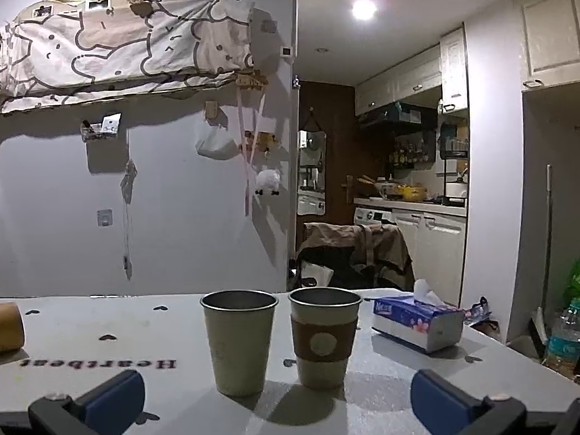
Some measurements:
**Looking at the picture, what's the actual width of the plain cup at pixel 236,315? Use cm. No need to be exact.**
6 cm

**Determine the length of the plain cup at pixel 236,315. Use cm. No need to be exact.**
12 cm

**Check whether the tissue box measures more than 11 cm from side to side.**
no

**Depth to the tissue box, please. Use cm. No need to be exact.**
53 cm

